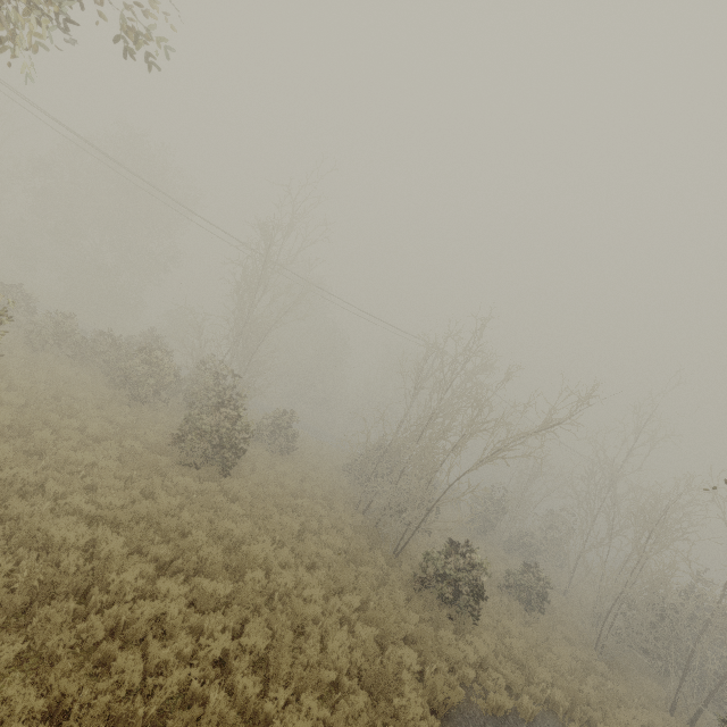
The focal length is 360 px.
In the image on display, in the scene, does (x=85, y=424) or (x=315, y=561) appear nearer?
(x=315, y=561)

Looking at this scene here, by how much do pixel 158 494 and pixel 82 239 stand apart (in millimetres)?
33745

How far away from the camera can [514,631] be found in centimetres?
1337

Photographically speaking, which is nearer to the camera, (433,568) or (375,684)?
(375,684)

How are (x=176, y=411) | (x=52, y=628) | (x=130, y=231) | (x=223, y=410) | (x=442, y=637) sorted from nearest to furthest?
1. (x=52, y=628)
2. (x=442, y=637)
3. (x=223, y=410)
4. (x=176, y=411)
5. (x=130, y=231)

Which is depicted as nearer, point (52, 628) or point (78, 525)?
point (52, 628)

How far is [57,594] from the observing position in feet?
20.8

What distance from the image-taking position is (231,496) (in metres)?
13.2

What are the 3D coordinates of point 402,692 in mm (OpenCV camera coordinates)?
(818, 6863, 7586)

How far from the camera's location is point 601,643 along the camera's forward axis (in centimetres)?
1572

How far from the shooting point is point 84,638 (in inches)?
223

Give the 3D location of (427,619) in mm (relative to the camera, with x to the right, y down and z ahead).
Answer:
(2046, 8164, 11586)

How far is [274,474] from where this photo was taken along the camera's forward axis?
17.6 meters

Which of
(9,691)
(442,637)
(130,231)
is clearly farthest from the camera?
(130,231)

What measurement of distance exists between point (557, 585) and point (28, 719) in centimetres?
2683

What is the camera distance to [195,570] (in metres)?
8.58

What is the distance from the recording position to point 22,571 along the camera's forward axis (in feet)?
20.0

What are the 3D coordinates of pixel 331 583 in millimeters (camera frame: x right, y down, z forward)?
(-936, 6354, 10508)

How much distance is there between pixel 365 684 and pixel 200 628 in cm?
365

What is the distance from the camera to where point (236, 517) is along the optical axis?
38.2 ft
